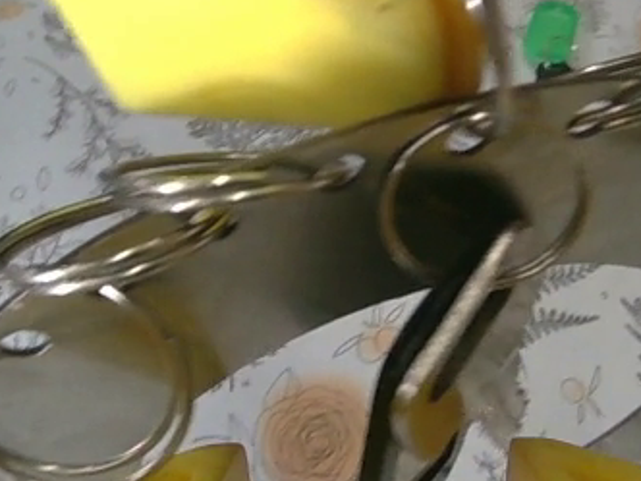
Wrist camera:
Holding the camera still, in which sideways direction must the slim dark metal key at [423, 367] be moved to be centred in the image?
left

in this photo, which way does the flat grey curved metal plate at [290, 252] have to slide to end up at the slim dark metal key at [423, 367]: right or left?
right

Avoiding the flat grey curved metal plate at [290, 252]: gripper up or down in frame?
down

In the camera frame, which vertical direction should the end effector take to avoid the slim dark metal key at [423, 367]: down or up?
down

